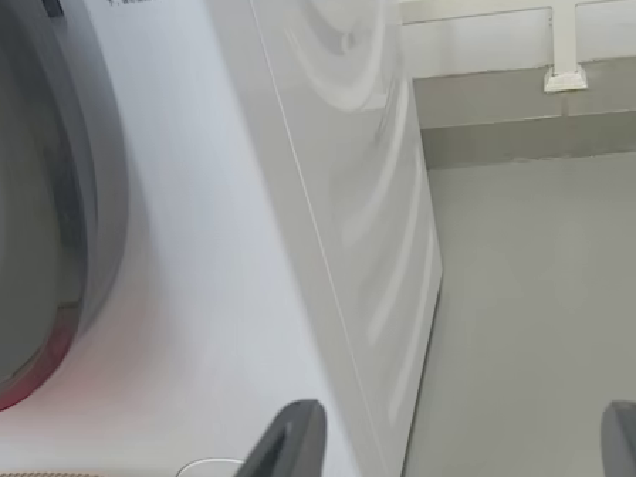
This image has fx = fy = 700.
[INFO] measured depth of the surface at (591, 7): 111 cm
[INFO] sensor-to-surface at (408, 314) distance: 64 cm
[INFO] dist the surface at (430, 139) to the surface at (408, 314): 49 cm
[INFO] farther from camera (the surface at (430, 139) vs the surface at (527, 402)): the surface at (430, 139)
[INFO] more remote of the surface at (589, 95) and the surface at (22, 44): the surface at (589, 95)
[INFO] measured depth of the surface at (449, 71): 116 cm
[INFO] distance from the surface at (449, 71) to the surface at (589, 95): 24 cm
